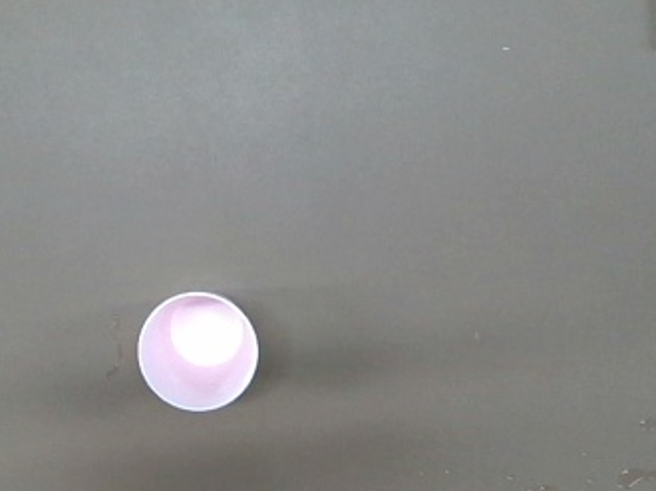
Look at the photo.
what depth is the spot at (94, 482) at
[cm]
Estimated at 56 centimeters.

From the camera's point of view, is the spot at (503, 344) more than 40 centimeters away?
yep

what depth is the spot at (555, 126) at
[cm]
Estimated at 57 centimeters.

